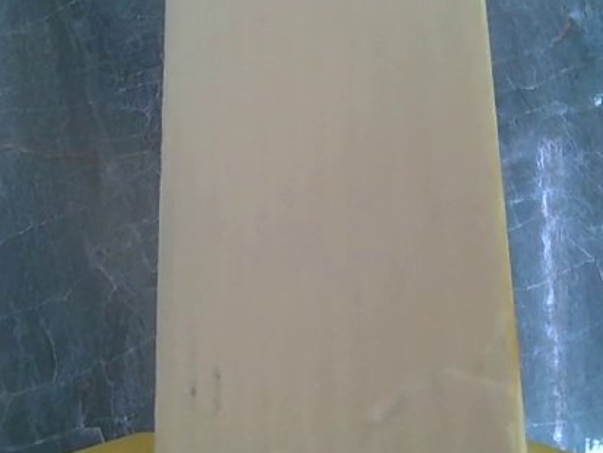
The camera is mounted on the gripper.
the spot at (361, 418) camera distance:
6.2 cm
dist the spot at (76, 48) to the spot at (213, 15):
12.6 cm
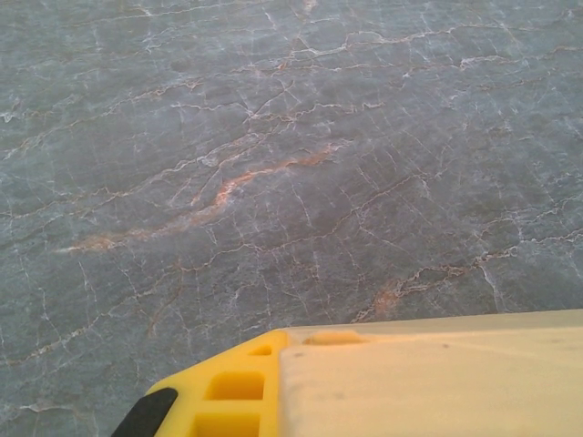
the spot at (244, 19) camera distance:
29.7 cm
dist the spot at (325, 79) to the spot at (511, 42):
16.5 cm
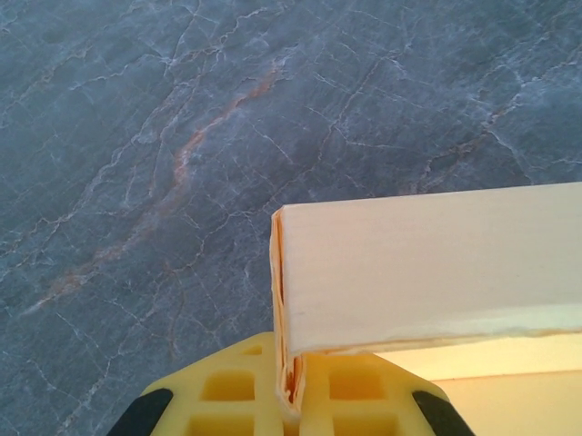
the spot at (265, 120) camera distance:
18.7 cm
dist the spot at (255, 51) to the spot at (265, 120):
4.4 cm
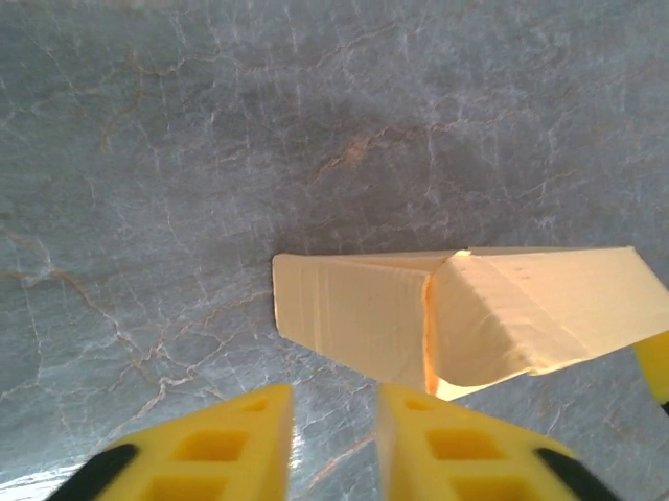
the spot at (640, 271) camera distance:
19.4 cm
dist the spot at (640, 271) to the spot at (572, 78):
24.1 cm
